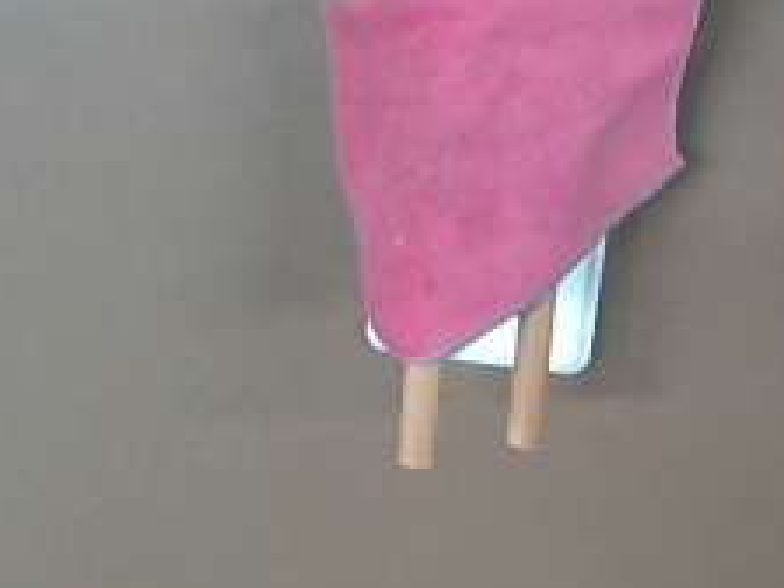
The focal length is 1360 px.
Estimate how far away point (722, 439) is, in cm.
65.1
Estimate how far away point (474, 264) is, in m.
0.499
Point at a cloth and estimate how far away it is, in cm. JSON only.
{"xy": [505, 82], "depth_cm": 48.9}
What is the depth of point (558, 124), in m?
0.504
